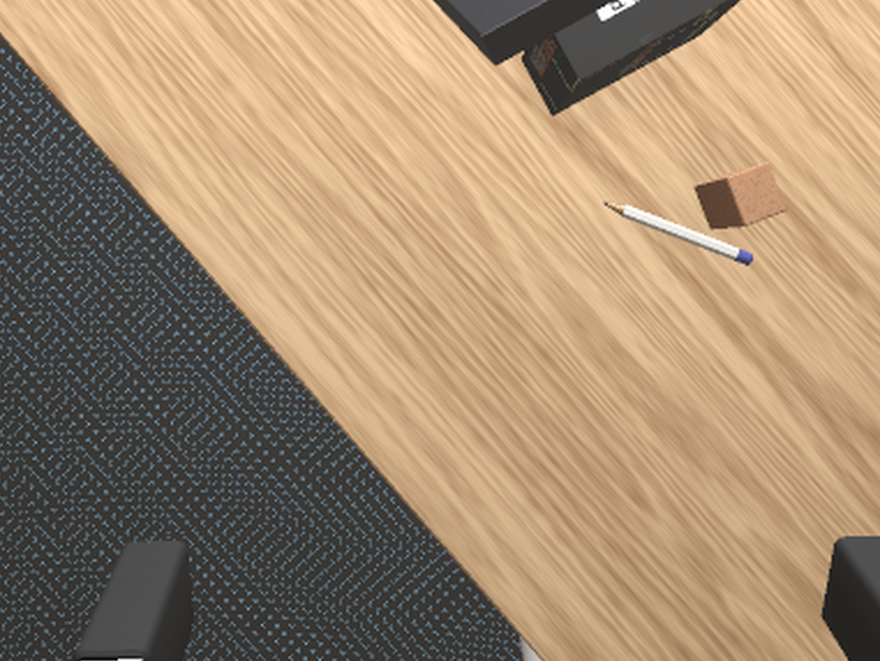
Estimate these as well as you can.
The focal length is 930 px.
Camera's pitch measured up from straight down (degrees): 5
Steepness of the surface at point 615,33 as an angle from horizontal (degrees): 0
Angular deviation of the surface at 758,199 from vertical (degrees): 90
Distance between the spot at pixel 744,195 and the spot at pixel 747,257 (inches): 3
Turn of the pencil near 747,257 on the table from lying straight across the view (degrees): 21
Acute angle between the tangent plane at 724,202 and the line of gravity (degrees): 1
